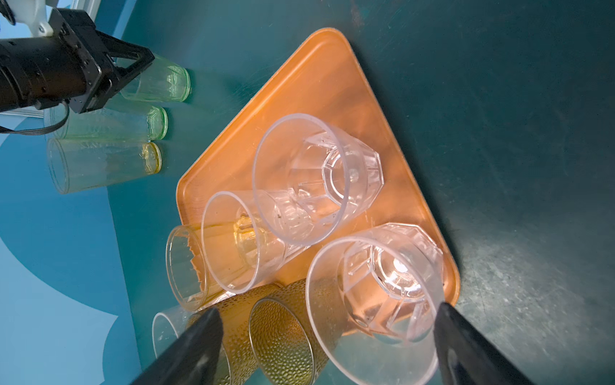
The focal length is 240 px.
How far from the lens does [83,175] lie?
0.405 meters

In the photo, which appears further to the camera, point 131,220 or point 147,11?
point 131,220

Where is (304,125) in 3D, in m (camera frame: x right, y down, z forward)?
(-0.001, -0.046, 0.174)

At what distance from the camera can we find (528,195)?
0.522 ft

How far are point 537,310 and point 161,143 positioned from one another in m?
0.584

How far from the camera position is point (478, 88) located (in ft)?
0.561

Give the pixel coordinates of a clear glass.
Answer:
[379, 292]

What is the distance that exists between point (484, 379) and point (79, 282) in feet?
2.815

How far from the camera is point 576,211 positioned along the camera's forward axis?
5.71 inches

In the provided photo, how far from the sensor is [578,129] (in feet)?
0.461

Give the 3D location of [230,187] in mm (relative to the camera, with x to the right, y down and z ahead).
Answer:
(-113, -8, 368)

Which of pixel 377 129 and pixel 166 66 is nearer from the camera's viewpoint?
pixel 377 129

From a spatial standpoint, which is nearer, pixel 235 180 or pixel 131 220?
pixel 235 180

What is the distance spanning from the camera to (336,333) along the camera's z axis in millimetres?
172

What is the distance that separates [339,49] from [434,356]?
243 mm

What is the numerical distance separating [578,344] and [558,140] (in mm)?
125

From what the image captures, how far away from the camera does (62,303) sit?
624 millimetres

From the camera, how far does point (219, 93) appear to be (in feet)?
1.212
